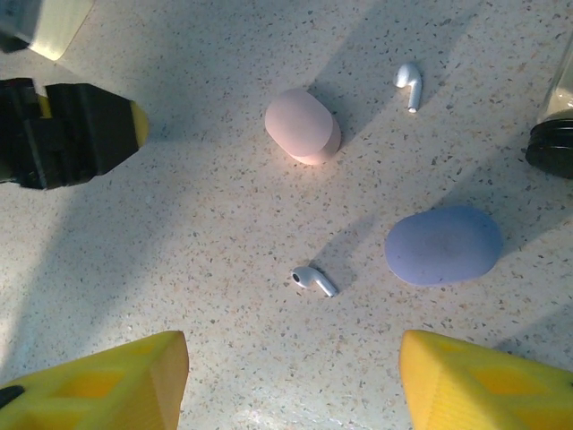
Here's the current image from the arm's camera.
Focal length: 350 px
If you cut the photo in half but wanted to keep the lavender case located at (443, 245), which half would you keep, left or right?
Right
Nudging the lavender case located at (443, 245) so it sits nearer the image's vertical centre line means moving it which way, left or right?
Left
